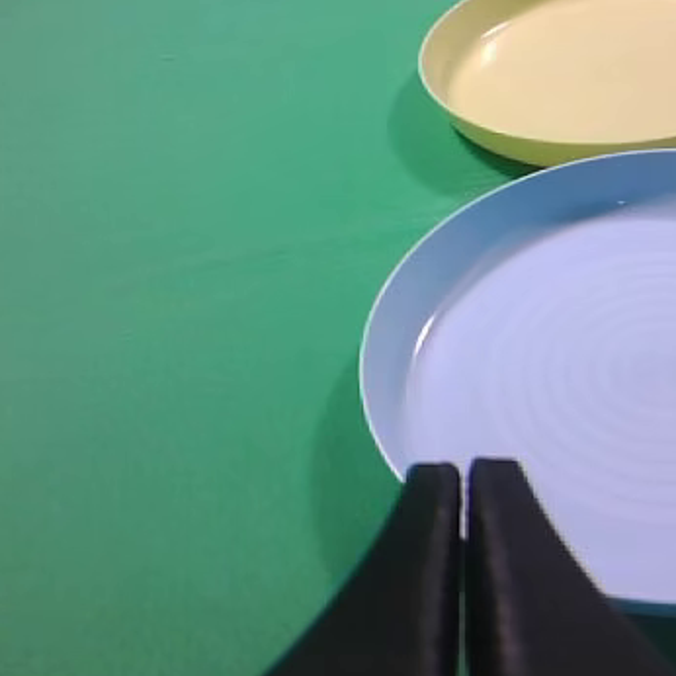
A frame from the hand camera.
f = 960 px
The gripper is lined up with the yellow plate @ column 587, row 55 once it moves 0.065 meters to the right and 0.003 meters up.
